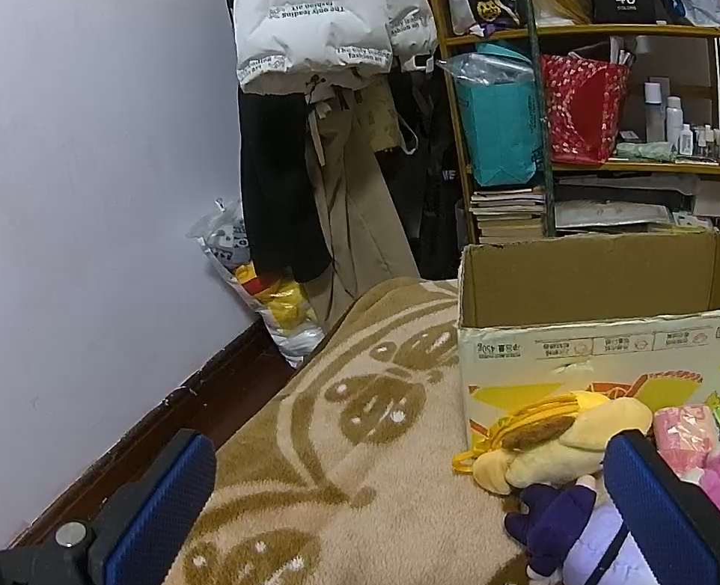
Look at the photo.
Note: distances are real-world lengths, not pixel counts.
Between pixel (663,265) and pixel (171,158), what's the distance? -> 109.3 centimeters
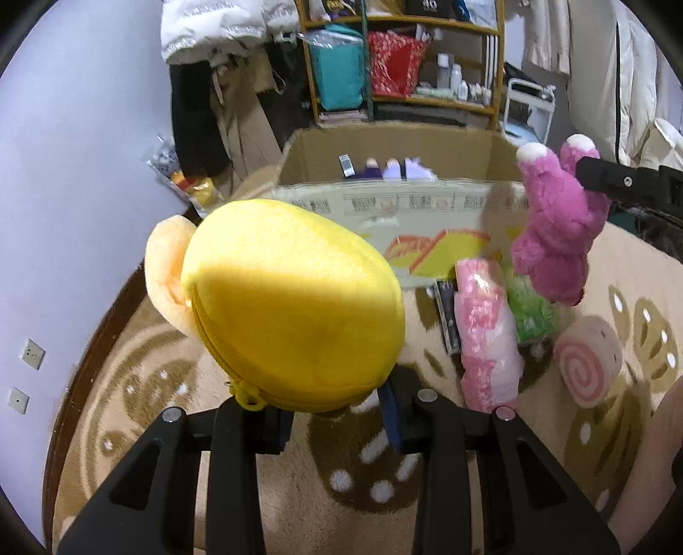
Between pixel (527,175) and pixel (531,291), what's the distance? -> 12.8 centimeters
